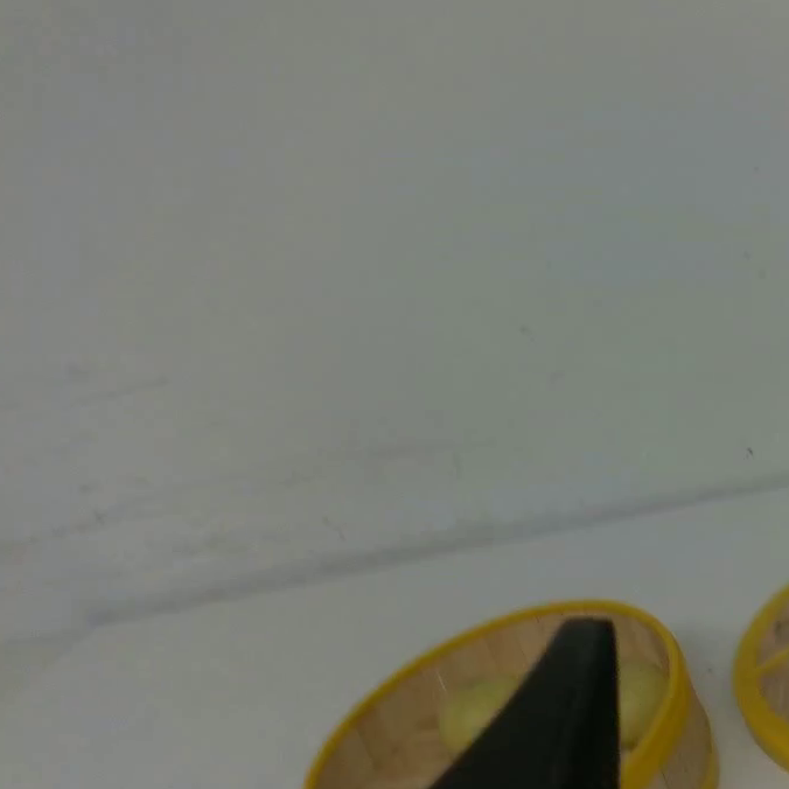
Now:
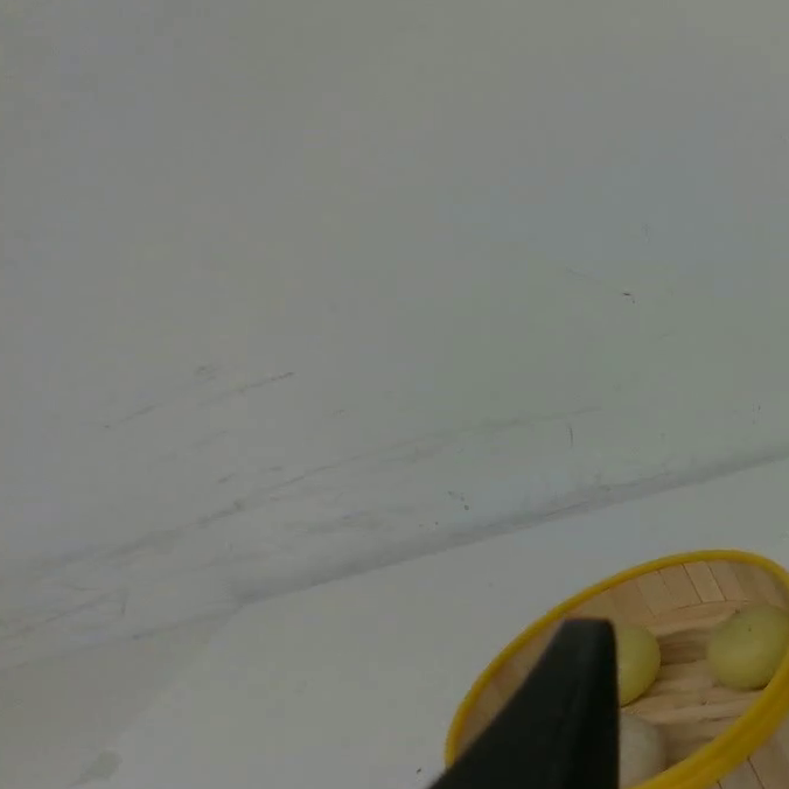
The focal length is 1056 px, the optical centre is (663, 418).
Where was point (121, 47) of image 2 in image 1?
[15, 37]
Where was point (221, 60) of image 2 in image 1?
[120, 61]
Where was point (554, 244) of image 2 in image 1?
[455, 279]
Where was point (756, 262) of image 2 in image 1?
[656, 315]
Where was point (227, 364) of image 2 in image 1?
[97, 373]
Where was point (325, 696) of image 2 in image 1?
[173, 729]
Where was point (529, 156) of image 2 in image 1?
[436, 190]
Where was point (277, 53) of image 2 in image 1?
[181, 60]
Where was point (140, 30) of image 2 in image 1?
[37, 23]
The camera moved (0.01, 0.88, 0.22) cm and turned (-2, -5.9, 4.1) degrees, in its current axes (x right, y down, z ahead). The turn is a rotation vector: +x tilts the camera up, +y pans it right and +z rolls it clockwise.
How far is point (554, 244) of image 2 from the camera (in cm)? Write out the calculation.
Match in image 1: (455, 279)
Lens distortion: small
With the camera's turn undone = (455, 279) rotated by (2, 5.9, -4.1) degrees = (555, 255)
Disparity in y = 255 − 244 = 11 px
Pixels from centre = 255 − 418 = -163 px
Depth = (focal length × move down − pixels from centre × move ahead) / disparity = (1056 × 0.88 − (-163) × 0.22) / 11 = (929.28 − (-35.86)) / 11 = 965.14 / 11 = 87.7 cm
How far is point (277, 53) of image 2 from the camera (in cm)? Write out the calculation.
Match in image 1: (181, 60)
Lens distortion: small
With the camera's turn undone = (181, 60) rotated by (2, 5.9, -4.1) degrees = (278, 65)
Disparity in y = 65 − 53 = 12 px
Pixels from centre = 65 − 418 = -353 px
Depth = (focal length × move down − pixels from centre × move ahead) / disparity = (1056 × 0.88 − (-353) × 0.22) / 12 = (929.28 − (-77.66)) / 12 = 1006.94 / 12 = 83.9 cm
